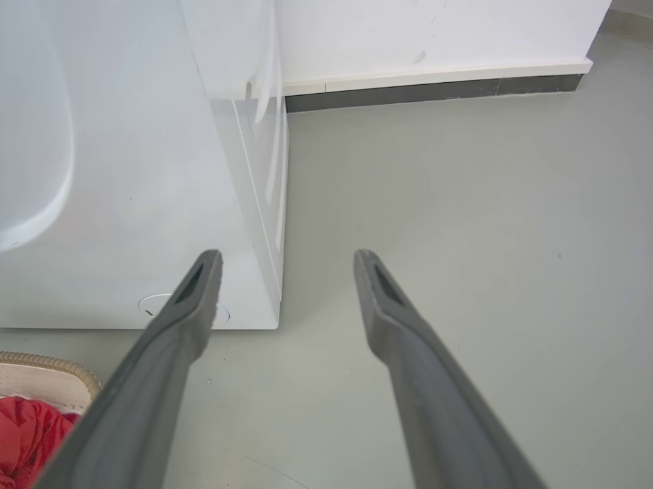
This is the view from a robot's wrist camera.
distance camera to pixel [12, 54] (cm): 16.7
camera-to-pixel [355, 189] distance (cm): 66.0
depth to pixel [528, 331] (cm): 48.9
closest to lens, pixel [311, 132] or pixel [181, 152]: pixel [181, 152]
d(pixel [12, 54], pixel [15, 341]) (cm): 50.0
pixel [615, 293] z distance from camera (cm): 52.1
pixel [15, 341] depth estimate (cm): 45.9
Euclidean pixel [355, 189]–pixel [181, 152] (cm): 47.7
